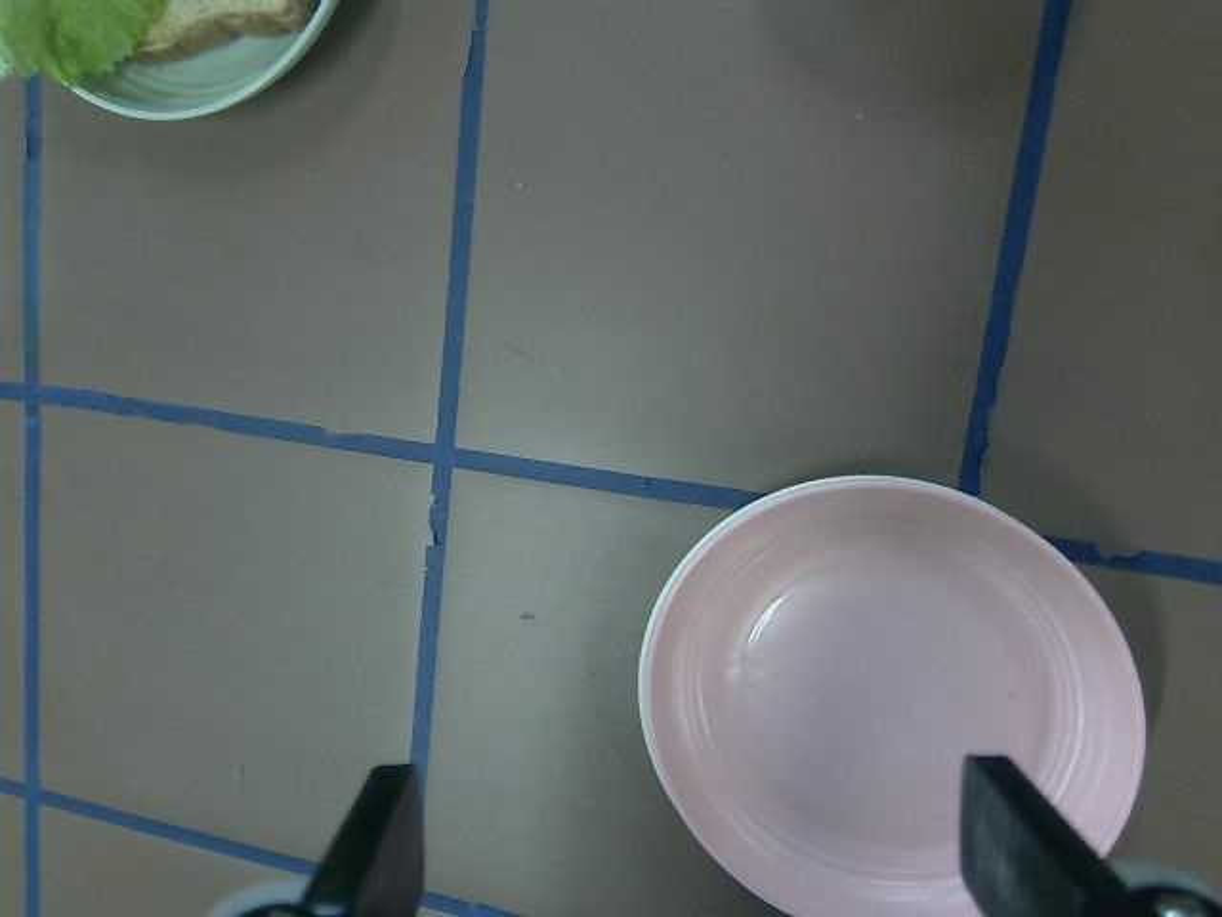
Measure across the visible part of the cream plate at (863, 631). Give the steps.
Real size: about 20.2 cm
Opposite edges: (640, 697), (1140, 697)
Size in the image = 1140 - 640 = 500 px
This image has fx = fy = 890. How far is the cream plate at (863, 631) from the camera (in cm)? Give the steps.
Distance from the camera = focal length * real size / size in the image = 890 * 20.2 / 500 = 36.0 cm
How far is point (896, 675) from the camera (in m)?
0.396
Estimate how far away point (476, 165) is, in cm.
41.2
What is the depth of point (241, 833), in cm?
49.4
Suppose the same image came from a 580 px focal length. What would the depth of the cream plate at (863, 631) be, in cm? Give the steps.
Distance from the camera = focal length * real size / size in the image = 580 * 20.2 / 500 = 23.4 cm
